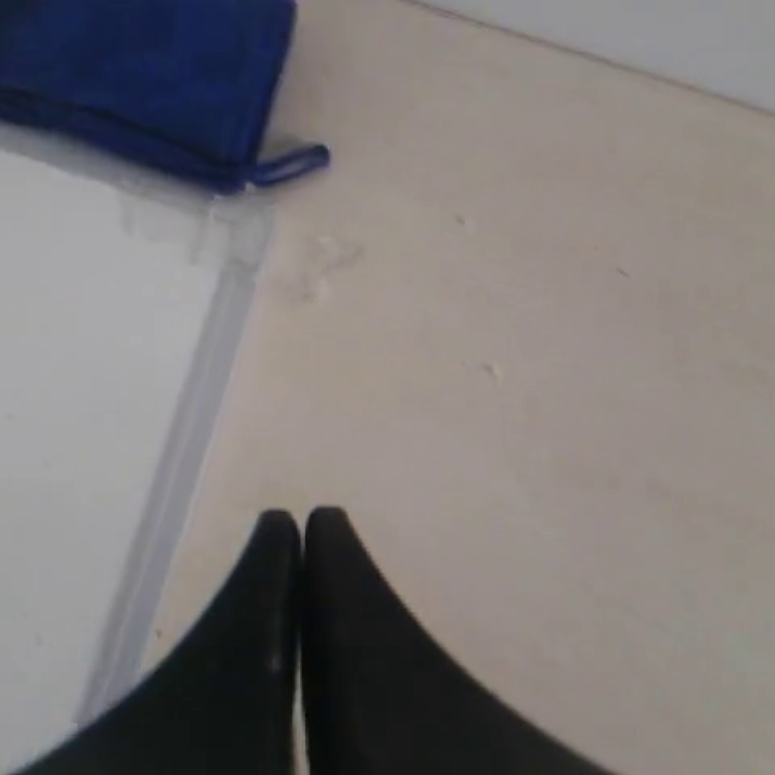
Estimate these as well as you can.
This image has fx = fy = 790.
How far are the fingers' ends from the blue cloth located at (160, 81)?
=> 223mm.
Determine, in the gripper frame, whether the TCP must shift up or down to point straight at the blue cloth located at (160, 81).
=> Up.
